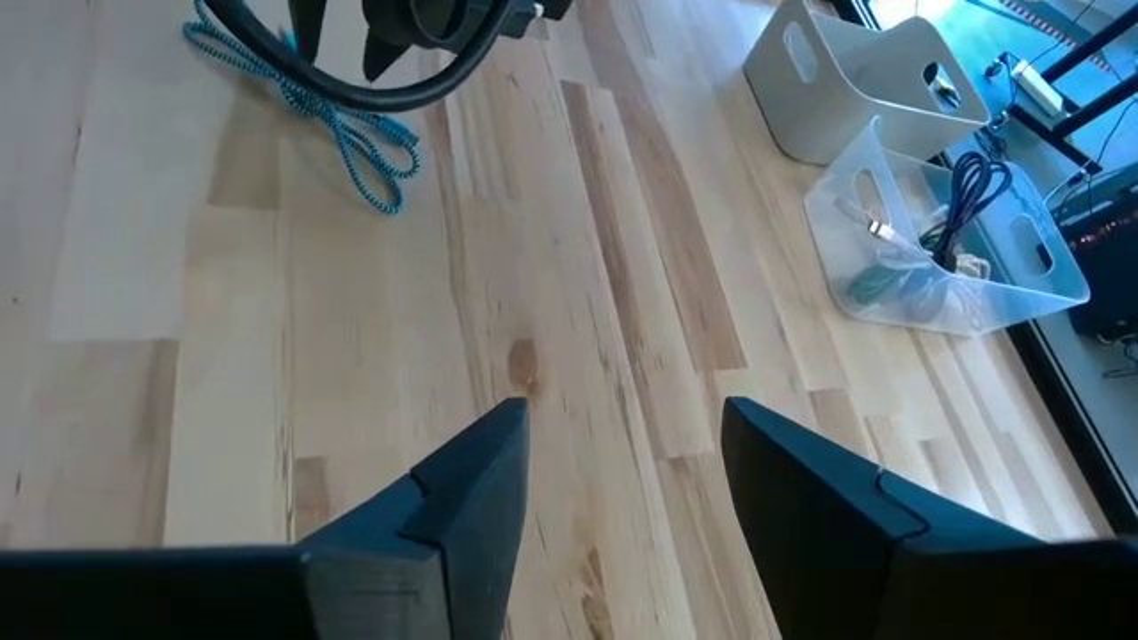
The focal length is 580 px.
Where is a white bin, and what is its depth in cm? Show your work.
Position in the image: (891, 287)
Edge pixels: (805, 198), (1088, 293)
Apparent size = sqrt((1088 - 805)^2 + (293 - 198)^2) = 299 px
Physical size: about 22.4 cm
Depth = focal length * physical size / apparent size = 580 * 22.4 / 299 = 43.5 cm
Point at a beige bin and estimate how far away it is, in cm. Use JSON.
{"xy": [836, 72], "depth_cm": 43.8}
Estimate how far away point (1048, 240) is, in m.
0.471
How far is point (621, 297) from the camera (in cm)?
35.5
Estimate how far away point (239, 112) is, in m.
0.302
